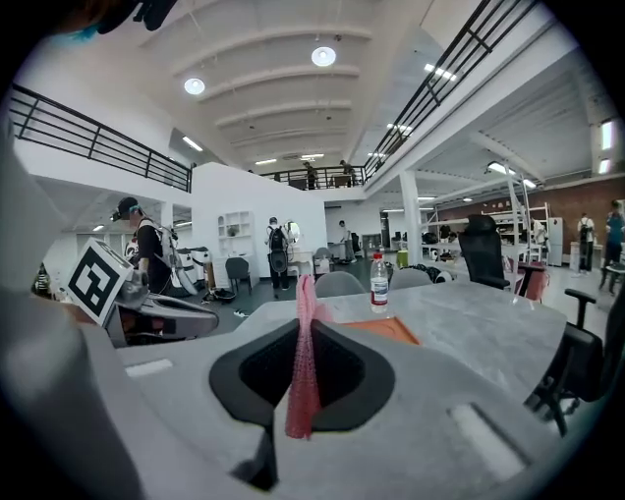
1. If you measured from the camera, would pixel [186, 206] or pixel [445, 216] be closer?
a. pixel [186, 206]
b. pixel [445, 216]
b
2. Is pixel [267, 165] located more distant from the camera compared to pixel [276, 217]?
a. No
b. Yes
b
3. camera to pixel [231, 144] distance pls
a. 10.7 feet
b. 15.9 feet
b
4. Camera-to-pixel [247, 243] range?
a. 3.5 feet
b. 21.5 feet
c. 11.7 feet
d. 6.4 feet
c
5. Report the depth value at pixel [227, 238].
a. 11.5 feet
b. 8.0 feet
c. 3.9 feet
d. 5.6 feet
a
